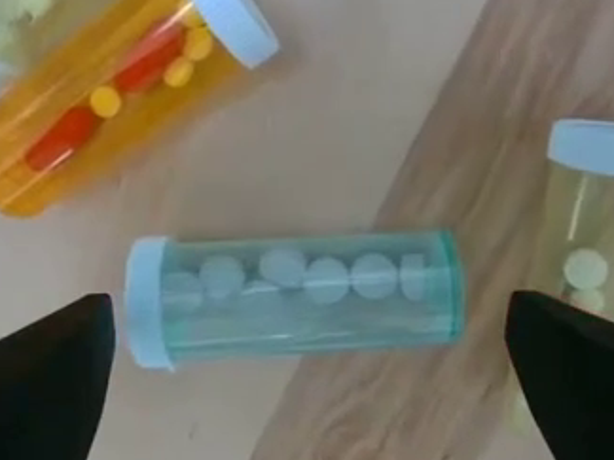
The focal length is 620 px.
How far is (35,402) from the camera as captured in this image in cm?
7.6

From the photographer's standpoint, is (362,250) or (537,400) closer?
(537,400)

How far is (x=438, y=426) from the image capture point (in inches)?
5.66

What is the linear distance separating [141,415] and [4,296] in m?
0.043

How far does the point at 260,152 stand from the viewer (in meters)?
0.130

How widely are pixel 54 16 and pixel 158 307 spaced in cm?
6.1

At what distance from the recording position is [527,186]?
0.428ft

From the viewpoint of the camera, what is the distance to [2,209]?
11.6 cm

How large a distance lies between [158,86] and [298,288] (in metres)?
0.049

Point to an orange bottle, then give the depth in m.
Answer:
(114, 91), 0.117 m

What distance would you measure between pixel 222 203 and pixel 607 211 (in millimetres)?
80

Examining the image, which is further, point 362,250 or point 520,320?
point 362,250

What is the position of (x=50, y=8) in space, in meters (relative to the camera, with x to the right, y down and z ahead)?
(-0.050, -0.043, 0.114)

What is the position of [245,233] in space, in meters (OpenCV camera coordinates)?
(-0.014, 0.001, 0.135)

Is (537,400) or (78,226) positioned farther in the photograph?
(78,226)

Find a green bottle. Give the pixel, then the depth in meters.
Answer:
(294, 298), 0.120 meters

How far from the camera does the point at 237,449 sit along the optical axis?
14.7 cm

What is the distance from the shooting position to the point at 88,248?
0.448 ft

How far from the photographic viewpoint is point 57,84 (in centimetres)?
11.3
